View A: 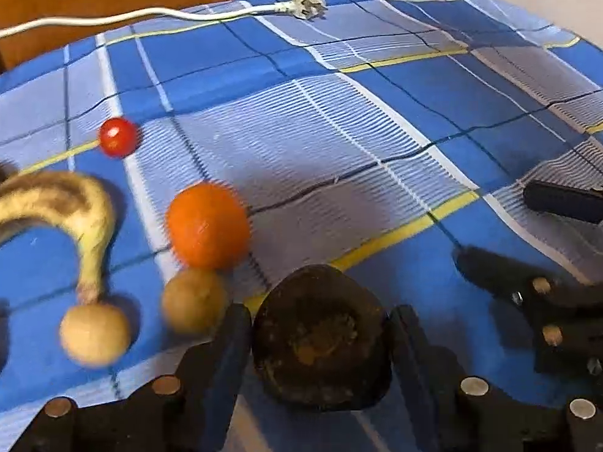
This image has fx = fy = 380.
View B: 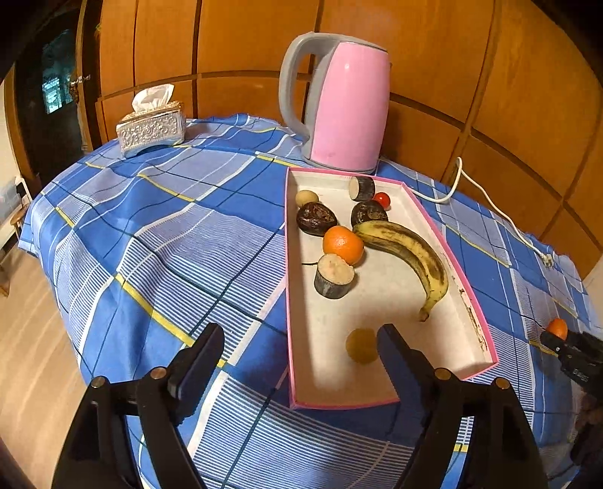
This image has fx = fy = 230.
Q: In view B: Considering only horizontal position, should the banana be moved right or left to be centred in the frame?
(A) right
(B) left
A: B
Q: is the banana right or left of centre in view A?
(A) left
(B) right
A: A
